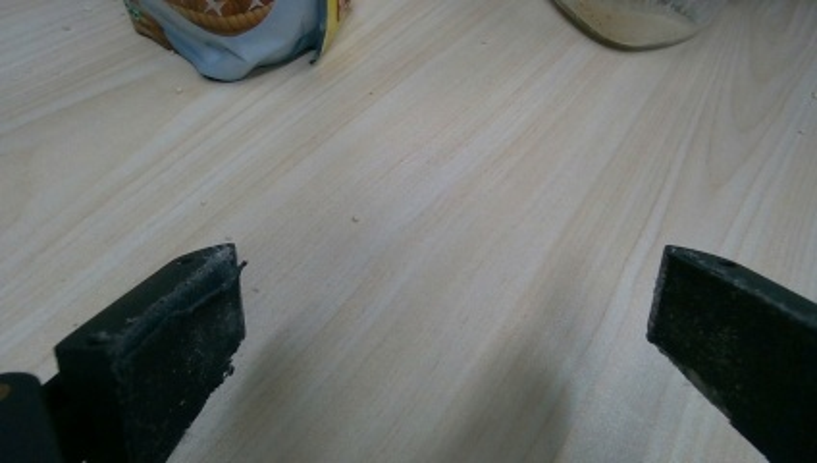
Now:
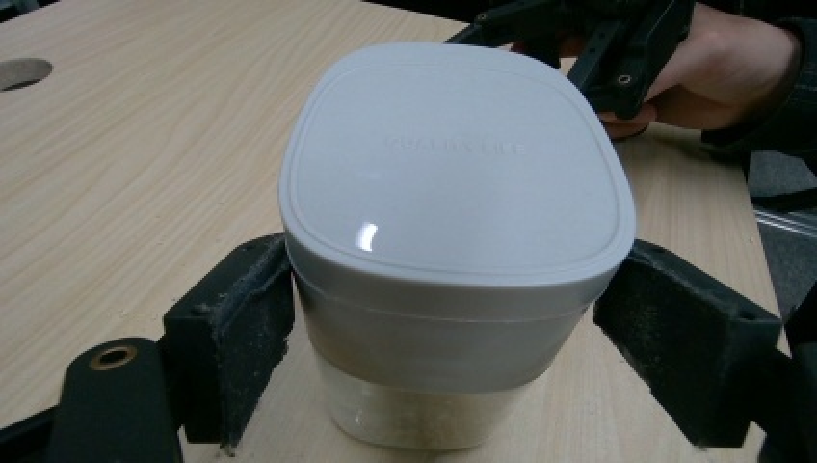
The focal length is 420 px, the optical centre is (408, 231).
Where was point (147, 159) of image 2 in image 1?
out of view
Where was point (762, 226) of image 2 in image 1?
out of view
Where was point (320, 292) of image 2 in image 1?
on the gripper
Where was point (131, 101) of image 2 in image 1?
out of view
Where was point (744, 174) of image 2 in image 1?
out of view
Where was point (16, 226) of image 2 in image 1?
out of view
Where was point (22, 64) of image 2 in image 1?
out of view
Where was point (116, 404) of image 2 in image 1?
on the gripper
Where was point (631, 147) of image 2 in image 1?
out of view
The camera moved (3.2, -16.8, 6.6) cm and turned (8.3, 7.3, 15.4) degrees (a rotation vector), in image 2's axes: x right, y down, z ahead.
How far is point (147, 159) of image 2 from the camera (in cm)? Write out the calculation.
In image 1: out of view, so can't triangulate
Depth ≈ 25.5 cm
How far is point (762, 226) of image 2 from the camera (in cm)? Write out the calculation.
In image 1: out of view, so can't triangulate
Depth ≈ 115.0 cm
